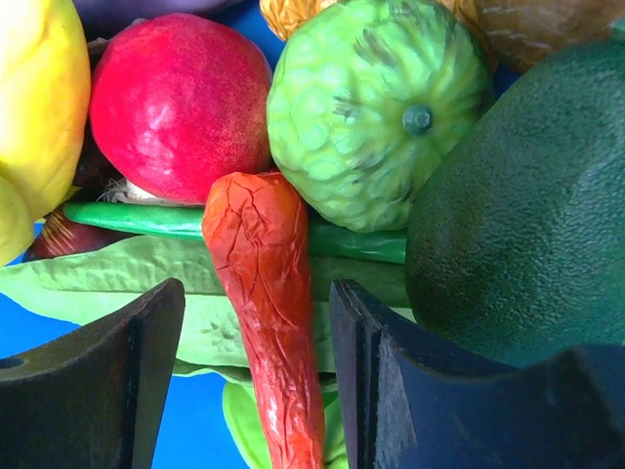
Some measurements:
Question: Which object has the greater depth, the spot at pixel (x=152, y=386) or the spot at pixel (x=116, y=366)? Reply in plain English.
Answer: Given the spot at pixel (x=152, y=386) and the spot at pixel (x=116, y=366), the farther one from the lens is the spot at pixel (x=152, y=386).

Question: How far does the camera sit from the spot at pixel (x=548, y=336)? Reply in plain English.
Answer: Seen from the camera, the spot at pixel (x=548, y=336) lies at a depth of 10 cm.

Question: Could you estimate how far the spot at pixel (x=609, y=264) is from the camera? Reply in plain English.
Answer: The depth at the spot at pixel (x=609, y=264) is 9 cm.

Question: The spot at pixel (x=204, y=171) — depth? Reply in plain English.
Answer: The distance from the camera to the spot at pixel (x=204, y=171) is 15 cm.

